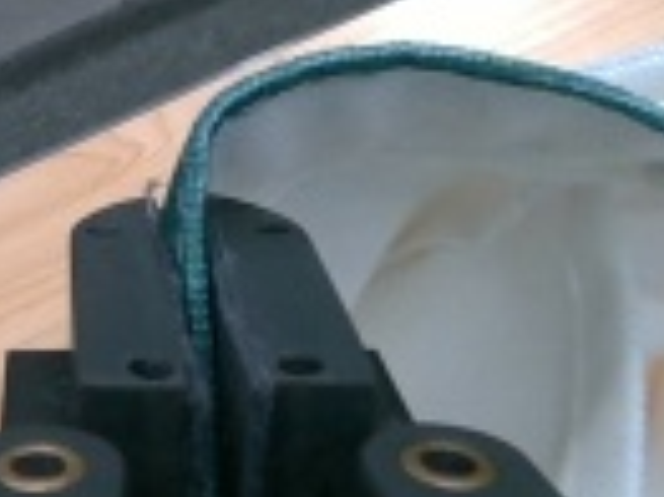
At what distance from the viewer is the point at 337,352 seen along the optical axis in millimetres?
85

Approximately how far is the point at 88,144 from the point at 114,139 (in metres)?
0.010

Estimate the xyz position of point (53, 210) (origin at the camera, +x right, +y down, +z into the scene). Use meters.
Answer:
(-0.106, -0.015, 0.411)

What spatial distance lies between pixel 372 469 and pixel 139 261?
0.036 m

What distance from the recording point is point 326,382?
8.1cm

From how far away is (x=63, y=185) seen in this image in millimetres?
420

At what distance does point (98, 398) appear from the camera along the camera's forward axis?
0.079 meters

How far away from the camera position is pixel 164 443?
80 mm

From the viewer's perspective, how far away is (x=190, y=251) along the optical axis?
10.4 cm

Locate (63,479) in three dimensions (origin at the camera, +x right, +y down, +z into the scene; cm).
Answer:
(-1.7, 1.5, 7.0)

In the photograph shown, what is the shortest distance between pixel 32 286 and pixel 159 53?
3.442 ft

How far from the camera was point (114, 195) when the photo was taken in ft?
1.360

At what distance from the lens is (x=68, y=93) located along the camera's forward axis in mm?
1353

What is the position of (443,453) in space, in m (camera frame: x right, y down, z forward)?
(0.007, 0.014, 0.077)

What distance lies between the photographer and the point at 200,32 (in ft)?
4.642
